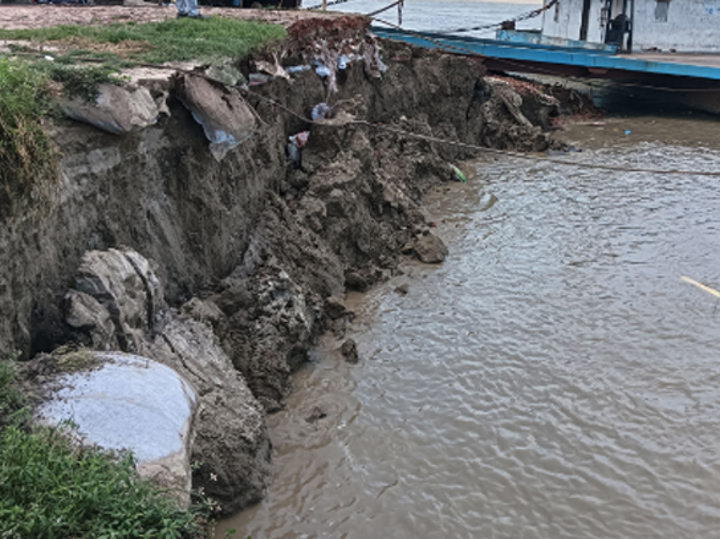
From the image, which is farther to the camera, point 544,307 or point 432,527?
point 544,307

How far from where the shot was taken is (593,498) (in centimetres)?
548

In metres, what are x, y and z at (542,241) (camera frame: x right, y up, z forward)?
(2.90, 0.44, 10.81)

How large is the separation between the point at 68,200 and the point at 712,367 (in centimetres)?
649

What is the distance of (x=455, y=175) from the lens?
47.0ft

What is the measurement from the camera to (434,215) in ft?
40.0

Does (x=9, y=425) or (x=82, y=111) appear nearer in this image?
(x=9, y=425)

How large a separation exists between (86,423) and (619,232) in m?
9.58

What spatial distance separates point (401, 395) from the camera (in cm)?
685

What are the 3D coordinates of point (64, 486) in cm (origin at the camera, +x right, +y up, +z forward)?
(-128, -95, 309)

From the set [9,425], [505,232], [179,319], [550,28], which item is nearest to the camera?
[9,425]

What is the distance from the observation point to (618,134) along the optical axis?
19324mm

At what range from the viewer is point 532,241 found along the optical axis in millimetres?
10805

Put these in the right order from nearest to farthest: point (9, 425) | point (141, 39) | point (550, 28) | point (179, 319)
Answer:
point (9, 425) < point (179, 319) < point (141, 39) < point (550, 28)

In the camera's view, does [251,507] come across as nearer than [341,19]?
Yes

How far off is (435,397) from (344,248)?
3.36m

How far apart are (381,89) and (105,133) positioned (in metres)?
8.72

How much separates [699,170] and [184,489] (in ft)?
47.9

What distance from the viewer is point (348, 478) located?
224 inches

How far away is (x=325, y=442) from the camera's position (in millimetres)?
6145

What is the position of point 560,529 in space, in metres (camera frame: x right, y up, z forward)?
(1.53, -1.99, 5.21)

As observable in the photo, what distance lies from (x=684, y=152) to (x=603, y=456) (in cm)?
1346

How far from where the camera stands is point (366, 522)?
206 inches
